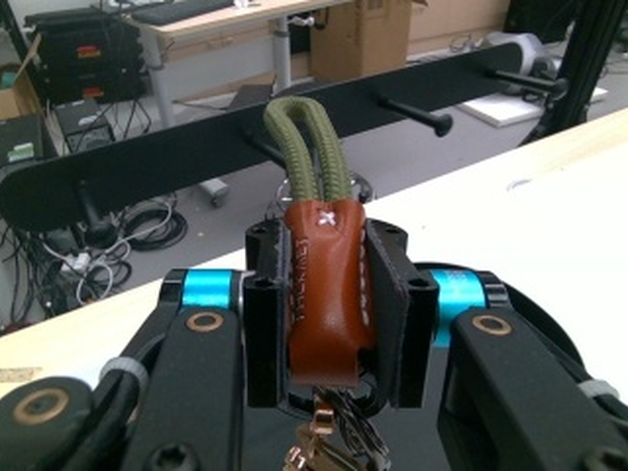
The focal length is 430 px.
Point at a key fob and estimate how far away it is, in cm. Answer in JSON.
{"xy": [326, 289], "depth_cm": 9.1}
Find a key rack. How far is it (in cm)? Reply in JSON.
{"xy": [258, 148], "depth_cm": 17.7}
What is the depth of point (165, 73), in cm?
165.5
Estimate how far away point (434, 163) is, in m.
1.814
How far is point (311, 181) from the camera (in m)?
0.117
